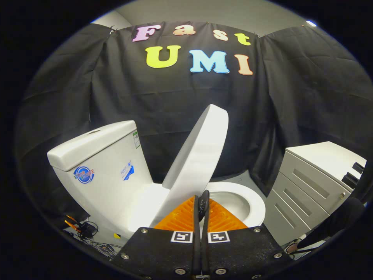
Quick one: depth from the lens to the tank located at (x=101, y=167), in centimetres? 23.3 centimetres
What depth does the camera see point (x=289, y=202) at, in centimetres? 30.6 centimetres
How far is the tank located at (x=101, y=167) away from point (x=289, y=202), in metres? 0.620 metres
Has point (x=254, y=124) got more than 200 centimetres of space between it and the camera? no
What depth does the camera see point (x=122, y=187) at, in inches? 11.6 inches
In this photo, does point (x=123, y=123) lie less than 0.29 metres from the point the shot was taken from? no
